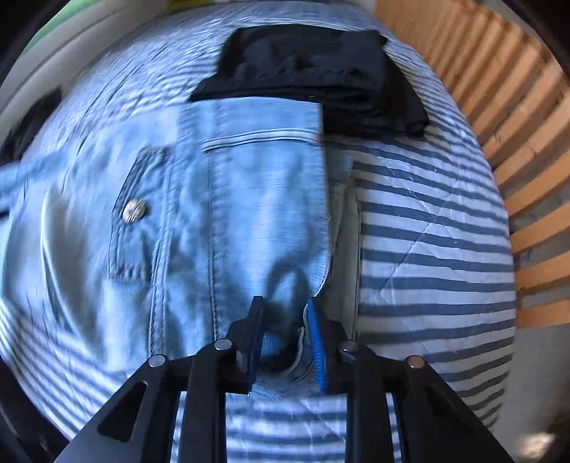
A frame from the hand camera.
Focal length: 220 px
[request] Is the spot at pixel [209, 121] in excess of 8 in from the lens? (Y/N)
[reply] N.
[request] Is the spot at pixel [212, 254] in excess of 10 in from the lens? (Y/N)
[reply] N.
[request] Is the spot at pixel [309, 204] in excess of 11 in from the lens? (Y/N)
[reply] N.
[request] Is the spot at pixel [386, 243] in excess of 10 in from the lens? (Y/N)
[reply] N.
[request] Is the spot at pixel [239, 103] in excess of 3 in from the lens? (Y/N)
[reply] Y.
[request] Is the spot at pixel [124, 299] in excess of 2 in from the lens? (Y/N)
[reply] Y.
